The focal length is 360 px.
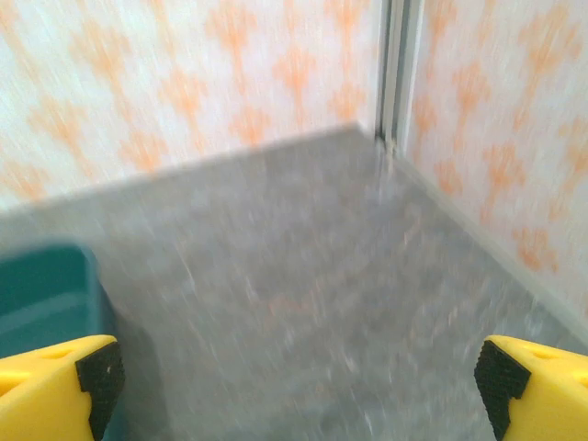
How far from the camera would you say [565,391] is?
0.212 ft

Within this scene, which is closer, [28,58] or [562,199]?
[562,199]

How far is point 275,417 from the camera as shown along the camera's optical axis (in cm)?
24.3

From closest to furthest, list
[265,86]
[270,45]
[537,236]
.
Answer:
[537,236] < [270,45] < [265,86]

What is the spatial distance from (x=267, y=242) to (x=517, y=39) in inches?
11.39

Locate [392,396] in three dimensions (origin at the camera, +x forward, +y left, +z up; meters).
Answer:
(0.247, -0.066, -0.124)

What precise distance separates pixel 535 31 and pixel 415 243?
0.202 m

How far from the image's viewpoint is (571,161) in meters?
0.290

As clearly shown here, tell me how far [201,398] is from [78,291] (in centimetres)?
15.6

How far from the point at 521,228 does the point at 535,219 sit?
22mm

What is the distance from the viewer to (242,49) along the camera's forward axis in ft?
1.387

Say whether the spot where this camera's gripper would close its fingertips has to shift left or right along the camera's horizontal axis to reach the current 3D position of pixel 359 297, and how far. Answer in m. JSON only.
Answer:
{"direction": "right", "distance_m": 0.053}

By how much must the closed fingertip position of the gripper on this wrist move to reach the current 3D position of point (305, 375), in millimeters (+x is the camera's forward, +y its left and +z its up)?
(170, -5, -81)

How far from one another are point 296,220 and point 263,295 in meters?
0.100

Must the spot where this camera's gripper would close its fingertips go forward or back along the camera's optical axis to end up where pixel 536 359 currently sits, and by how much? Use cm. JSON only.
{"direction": "back", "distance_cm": 1.7}

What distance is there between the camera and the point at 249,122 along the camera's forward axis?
1.582 feet

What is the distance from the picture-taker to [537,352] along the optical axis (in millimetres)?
79

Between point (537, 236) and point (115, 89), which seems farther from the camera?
point (115, 89)

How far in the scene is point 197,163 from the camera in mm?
487

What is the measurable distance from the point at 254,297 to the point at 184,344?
69mm

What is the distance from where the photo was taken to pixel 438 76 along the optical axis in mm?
414

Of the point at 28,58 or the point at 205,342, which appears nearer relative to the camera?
the point at 205,342

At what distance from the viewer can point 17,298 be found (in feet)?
1.002

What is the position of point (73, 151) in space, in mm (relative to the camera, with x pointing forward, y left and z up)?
(428, 270, 80)

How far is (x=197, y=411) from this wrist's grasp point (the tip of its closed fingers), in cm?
19.8

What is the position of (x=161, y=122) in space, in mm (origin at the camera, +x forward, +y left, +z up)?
(443, 169, 118)

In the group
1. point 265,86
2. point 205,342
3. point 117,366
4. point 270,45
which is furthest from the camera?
point 265,86
